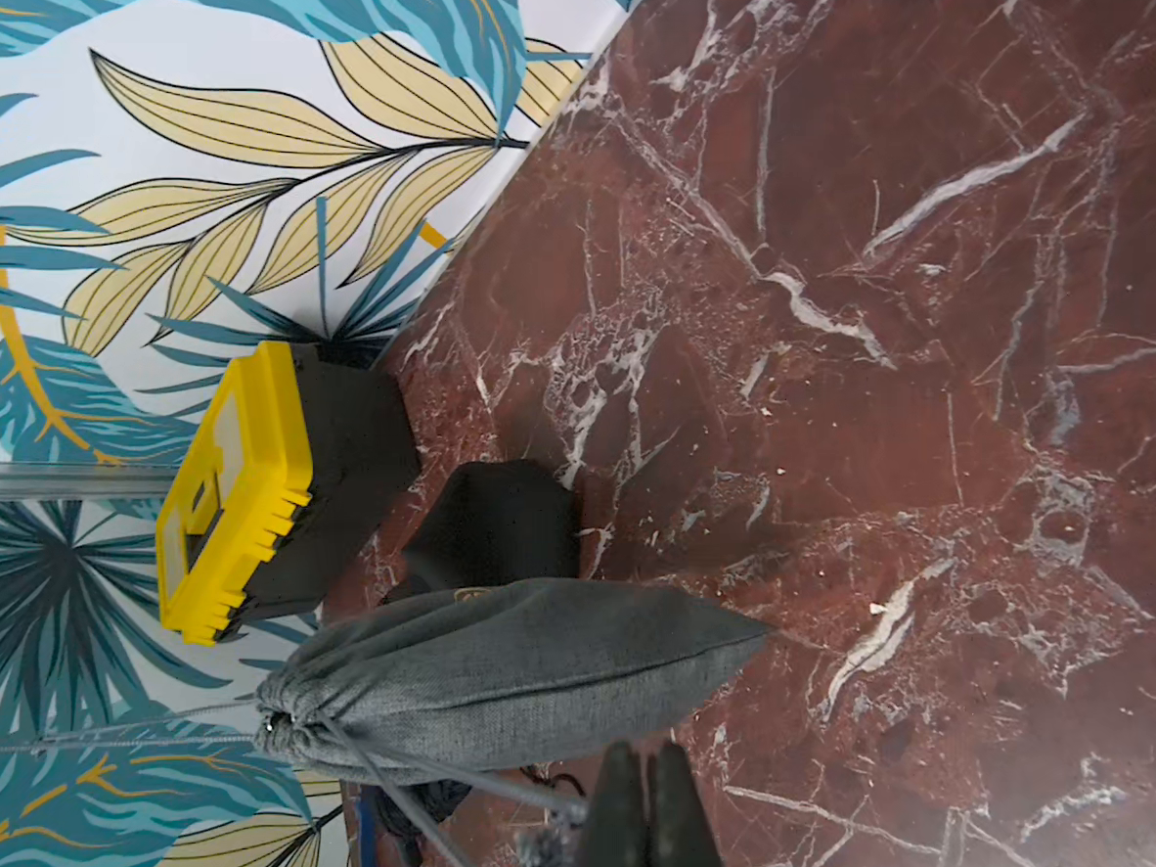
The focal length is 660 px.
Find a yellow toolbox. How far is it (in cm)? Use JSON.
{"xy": [301, 452], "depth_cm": 65.7}
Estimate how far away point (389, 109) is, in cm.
63.2
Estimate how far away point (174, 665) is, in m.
0.84
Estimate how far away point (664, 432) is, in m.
0.53
